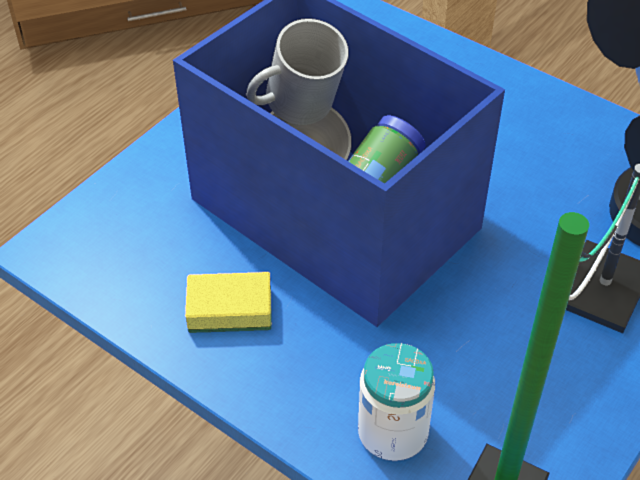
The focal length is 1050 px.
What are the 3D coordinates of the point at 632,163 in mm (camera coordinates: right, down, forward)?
(360, -88, 1213)

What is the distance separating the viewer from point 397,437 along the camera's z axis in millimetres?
1030

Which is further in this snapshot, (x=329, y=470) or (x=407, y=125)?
(x=407, y=125)

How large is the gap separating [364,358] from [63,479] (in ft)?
3.455

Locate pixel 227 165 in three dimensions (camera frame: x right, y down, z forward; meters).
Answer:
(-0.106, -0.085, 1.201)

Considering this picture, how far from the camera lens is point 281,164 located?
1.119m

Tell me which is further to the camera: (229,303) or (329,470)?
(229,303)

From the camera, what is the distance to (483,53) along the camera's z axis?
1.501 m

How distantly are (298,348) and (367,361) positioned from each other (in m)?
0.163

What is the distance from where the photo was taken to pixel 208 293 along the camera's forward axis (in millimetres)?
1174

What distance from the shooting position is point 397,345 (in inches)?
40.44

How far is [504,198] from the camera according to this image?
4.307 feet

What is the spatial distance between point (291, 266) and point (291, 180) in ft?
0.482

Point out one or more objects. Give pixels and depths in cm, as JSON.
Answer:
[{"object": "sponge", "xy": [228, 302], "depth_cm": 116.6}, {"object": "mug", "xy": [309, 58], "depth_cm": 124.7}]

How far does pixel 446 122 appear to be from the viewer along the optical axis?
1200 millimetres

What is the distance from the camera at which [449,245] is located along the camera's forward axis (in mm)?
1225

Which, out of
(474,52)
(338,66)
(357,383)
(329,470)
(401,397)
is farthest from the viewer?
(474,52)

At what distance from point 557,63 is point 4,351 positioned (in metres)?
1.595
